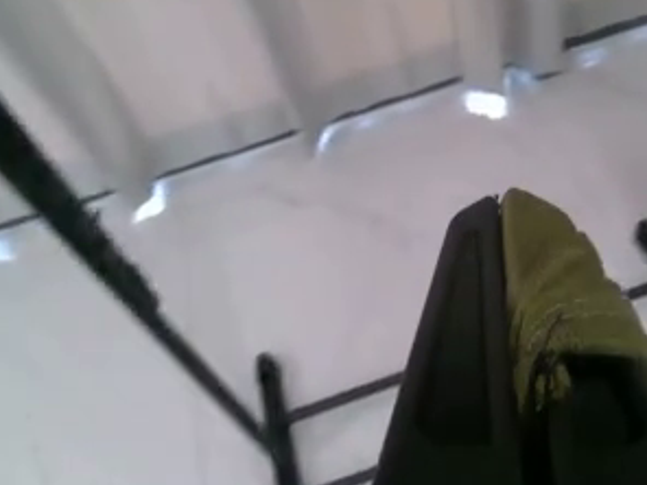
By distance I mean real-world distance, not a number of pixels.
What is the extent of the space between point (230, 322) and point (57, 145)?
53.3 centimetres

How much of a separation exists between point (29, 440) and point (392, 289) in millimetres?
685

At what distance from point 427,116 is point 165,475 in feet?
2.928

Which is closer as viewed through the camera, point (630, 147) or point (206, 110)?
point (630, 147)

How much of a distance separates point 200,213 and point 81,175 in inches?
10.53

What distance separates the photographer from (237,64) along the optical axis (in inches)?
58.86

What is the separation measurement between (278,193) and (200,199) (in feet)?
0.584

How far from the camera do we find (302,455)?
3.781ft

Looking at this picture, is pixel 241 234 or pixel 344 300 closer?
pixel 344 300

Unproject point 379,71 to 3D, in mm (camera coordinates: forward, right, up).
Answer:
(1557, 130, 378)

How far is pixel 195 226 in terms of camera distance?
154.8 centimetres

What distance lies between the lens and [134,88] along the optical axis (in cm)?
150.5

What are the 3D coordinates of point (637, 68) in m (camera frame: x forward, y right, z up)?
(1.480, 0.700, 0.389)

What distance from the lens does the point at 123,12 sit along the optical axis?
4.514 feet

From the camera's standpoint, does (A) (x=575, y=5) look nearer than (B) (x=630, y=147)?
No

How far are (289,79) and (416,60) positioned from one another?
0.296m

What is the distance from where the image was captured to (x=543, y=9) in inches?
55.27

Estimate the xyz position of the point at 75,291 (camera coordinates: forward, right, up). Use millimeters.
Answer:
(1526, -486, -99)

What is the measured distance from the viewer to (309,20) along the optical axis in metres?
1.443

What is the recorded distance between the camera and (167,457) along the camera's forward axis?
122.5 cm

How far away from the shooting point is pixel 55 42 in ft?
4.509
